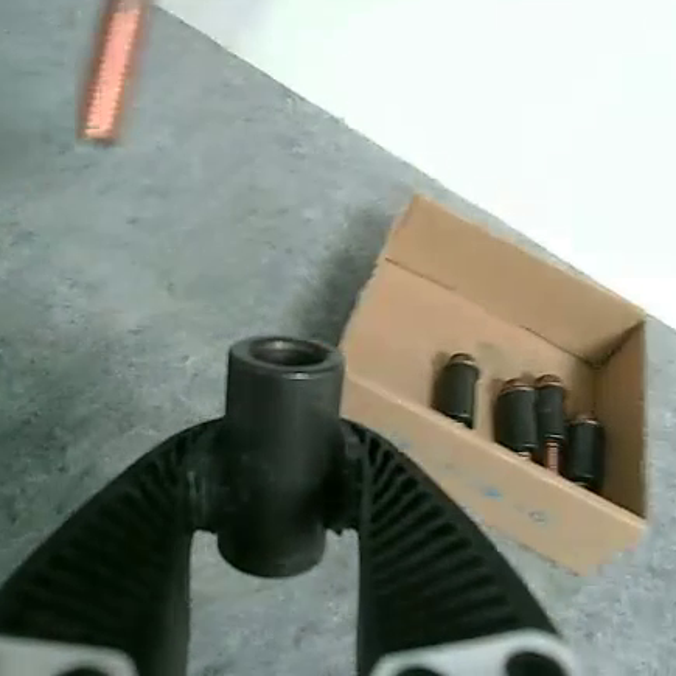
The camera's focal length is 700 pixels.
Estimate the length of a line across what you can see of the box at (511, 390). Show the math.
Real span ≈ 16.4 cm
Edges: (354, 311), (643, 456)
Apparent span = √((643 - 354)² + (456 - 311)²) = 323 px
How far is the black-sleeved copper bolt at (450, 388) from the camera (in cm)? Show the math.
Real span ≈ 2.0 cm
Edges: (436, 387), (474, 391)
Apparent span = √((474 - 436)² + (391 - 387)²) = 38 px
Depth = focal length · real span / apparent span = 700 · 2.0 / 38 = 36.8 cm
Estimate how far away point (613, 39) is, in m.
0.43
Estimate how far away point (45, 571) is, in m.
0.08
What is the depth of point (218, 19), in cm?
55.3
